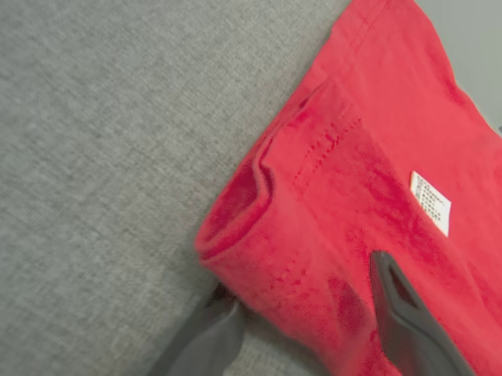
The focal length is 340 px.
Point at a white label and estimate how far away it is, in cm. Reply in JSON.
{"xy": [433, 202], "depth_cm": 16.2}
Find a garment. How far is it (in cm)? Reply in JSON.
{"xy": [380, 170], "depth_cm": 13.5}
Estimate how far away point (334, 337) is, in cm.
9.9
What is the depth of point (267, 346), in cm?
9.5
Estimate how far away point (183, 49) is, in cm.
11.4
